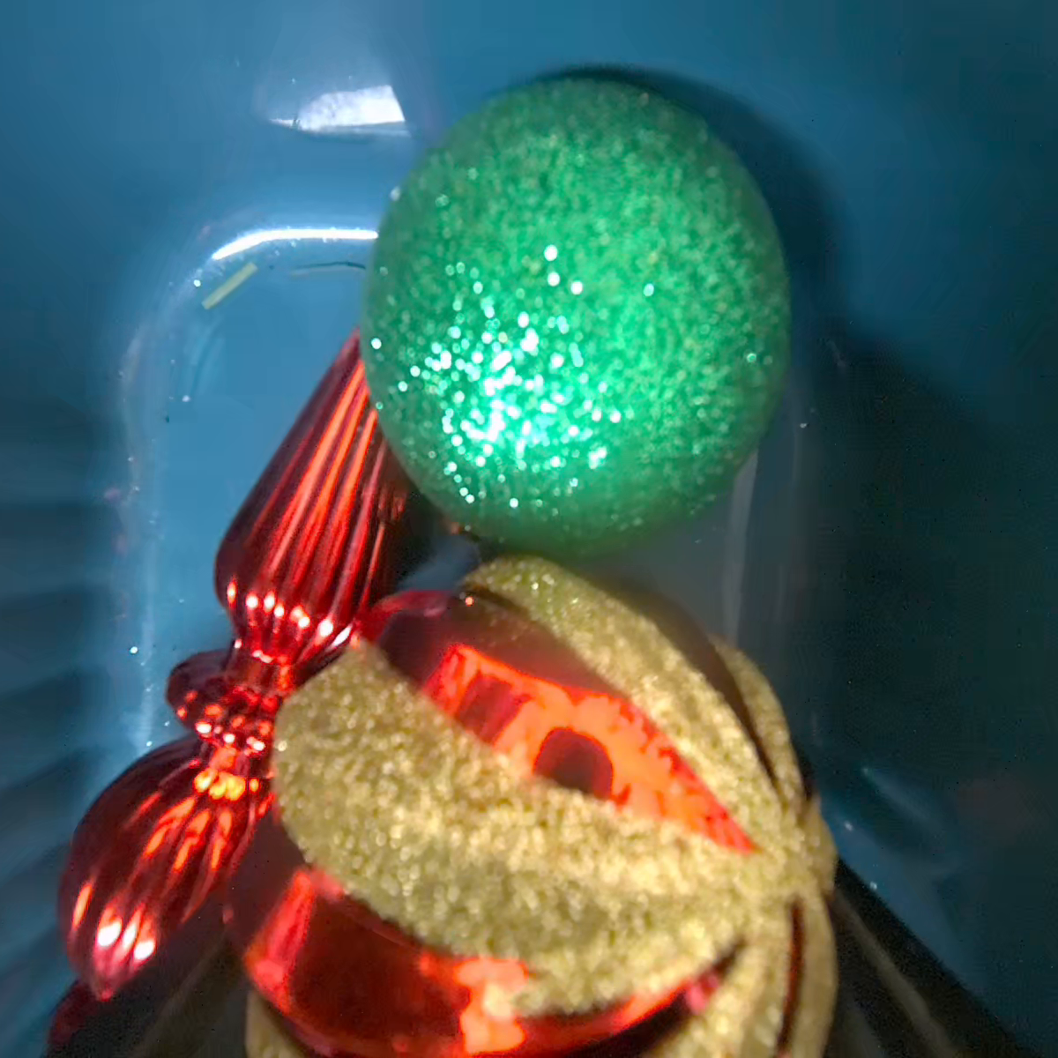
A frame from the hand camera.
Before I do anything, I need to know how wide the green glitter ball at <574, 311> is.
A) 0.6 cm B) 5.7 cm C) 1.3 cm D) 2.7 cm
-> B)
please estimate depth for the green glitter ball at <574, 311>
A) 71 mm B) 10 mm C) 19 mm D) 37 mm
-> A)
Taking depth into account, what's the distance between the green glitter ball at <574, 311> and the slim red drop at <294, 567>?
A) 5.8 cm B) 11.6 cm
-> A)
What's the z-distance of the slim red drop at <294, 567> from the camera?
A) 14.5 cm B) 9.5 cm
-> B)
